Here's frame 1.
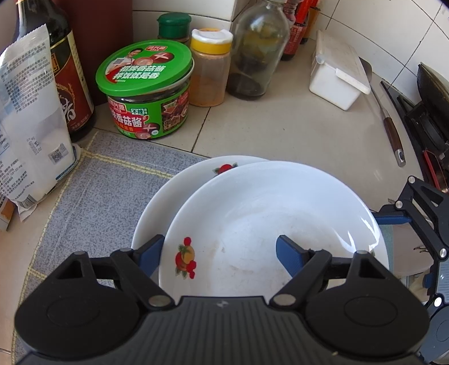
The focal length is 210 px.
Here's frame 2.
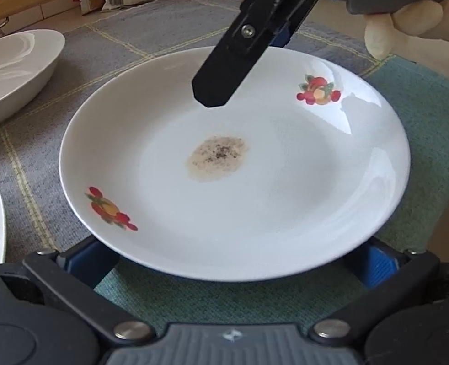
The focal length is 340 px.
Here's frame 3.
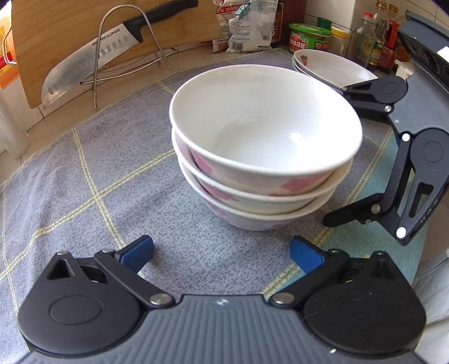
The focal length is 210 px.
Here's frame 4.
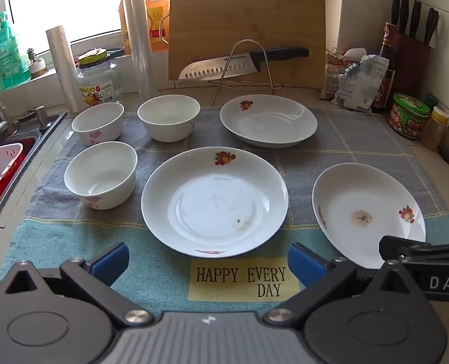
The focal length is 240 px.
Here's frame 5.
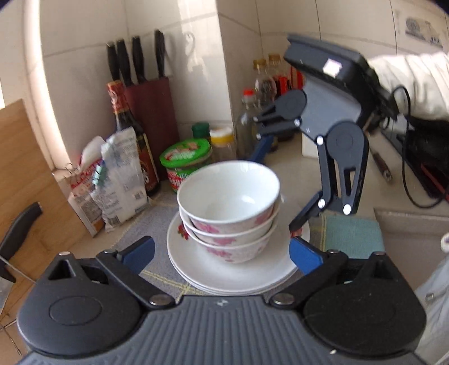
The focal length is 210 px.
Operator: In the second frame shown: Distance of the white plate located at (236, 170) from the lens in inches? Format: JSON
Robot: {"answer_in": 7.3}
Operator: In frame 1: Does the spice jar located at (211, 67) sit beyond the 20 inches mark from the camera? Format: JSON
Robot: {"answer": false}
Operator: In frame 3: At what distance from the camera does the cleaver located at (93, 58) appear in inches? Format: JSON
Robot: {"answer_in": 8.7}
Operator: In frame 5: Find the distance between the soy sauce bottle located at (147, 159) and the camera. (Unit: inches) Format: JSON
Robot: {"answer_in": 15.5}
